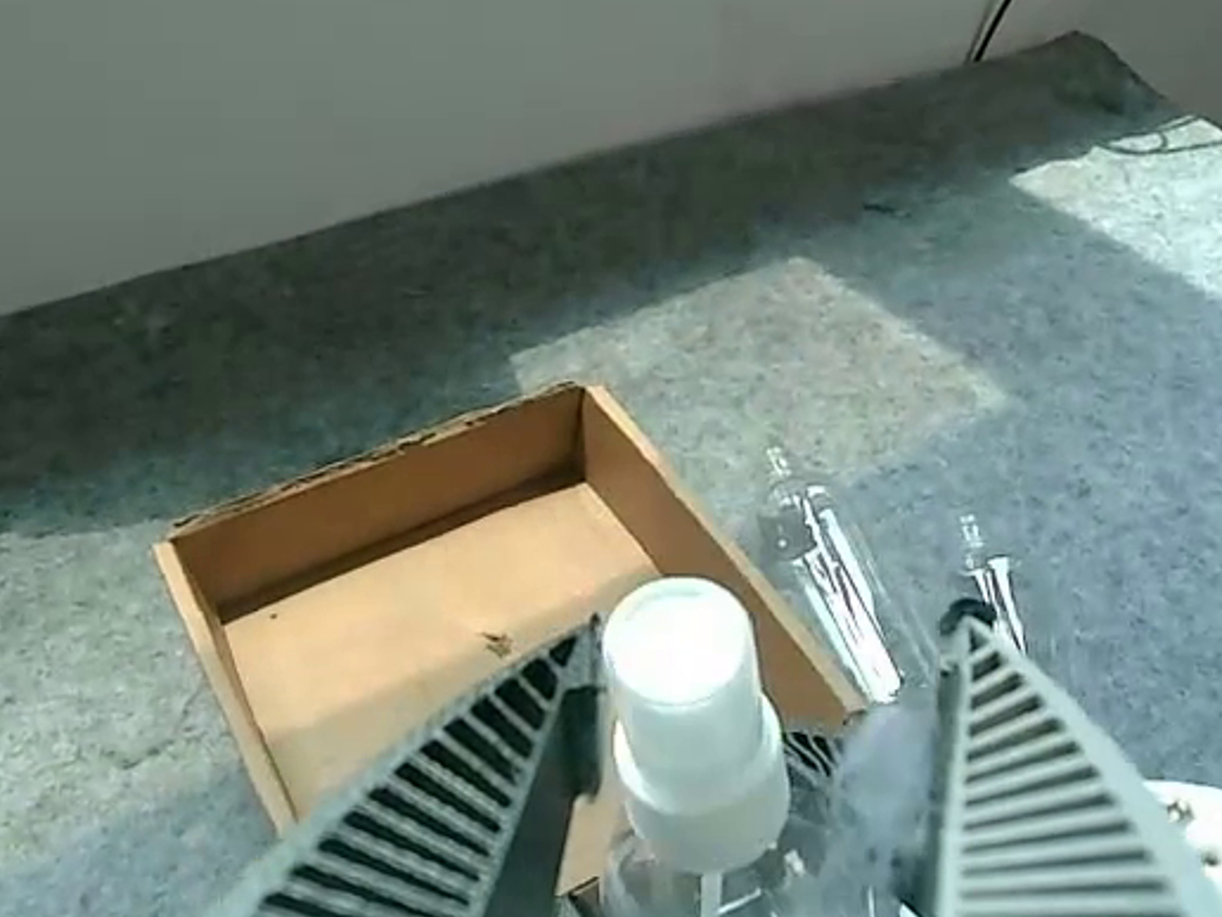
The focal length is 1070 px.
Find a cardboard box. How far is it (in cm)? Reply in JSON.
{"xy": [349, 593], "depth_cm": 35.9}
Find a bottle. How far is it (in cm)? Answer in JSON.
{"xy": [714, 906], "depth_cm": 15.3}
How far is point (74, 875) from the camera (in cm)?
29.5
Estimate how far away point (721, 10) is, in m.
0.53
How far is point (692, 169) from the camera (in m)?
0.55
